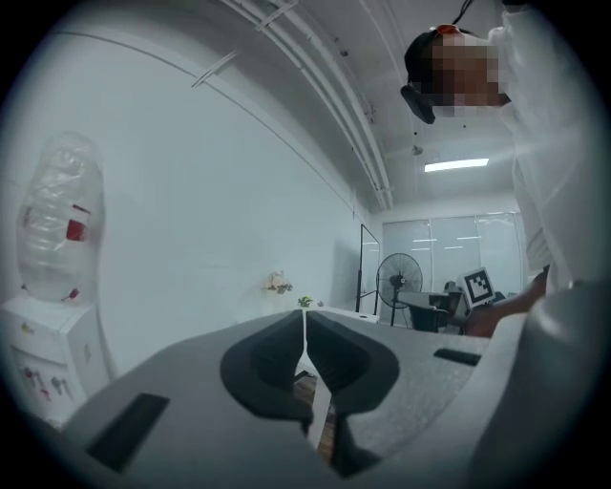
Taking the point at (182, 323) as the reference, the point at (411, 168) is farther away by 2.33 m.
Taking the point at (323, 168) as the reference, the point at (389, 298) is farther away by 0.27 m.
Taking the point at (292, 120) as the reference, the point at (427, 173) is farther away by 1.59 m.
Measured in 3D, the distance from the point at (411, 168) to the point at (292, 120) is 3.19 m.
